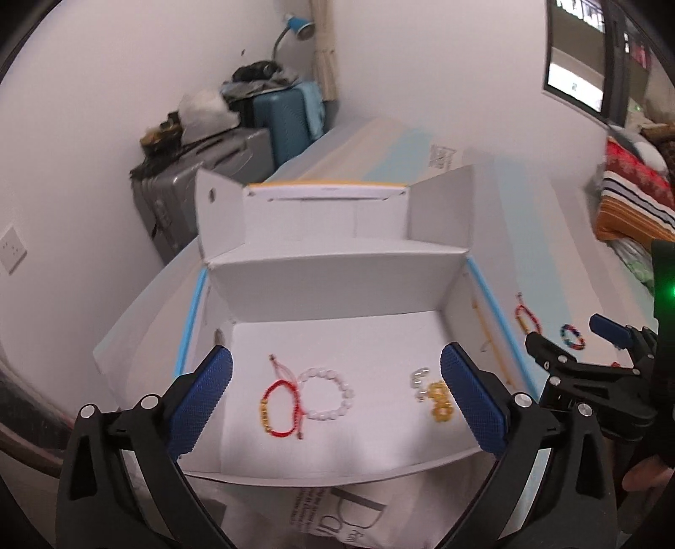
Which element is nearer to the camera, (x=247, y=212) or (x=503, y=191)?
(x=247, y=212)

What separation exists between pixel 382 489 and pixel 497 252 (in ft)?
1.750

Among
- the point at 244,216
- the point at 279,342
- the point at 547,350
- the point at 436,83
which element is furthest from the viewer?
the point at 436,83

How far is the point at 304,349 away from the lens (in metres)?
0.346

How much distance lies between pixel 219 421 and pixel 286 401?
3.54 inches

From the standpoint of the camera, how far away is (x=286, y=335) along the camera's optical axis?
36.0cm

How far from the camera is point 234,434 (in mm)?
257

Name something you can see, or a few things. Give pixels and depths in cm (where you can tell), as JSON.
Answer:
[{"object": "red cord bracelet", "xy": [279, 401]}, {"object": "white bead bracelet", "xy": [327, 395]}, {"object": "open white box", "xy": [338, 296], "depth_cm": 34.9}]

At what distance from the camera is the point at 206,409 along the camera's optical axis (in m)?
0.081

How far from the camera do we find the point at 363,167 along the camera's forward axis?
79.7cm

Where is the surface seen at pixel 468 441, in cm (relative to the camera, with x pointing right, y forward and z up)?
(16.7, 24.8, -20.8)

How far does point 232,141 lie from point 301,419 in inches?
30.14

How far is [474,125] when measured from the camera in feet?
2.987

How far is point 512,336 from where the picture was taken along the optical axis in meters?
0.225

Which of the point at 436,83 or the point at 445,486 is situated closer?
the point at 445,486

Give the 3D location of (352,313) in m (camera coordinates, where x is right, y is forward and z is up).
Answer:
(0.024, 0.376, -0.053)

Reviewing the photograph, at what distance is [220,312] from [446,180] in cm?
38.8

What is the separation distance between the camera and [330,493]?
0.218 m
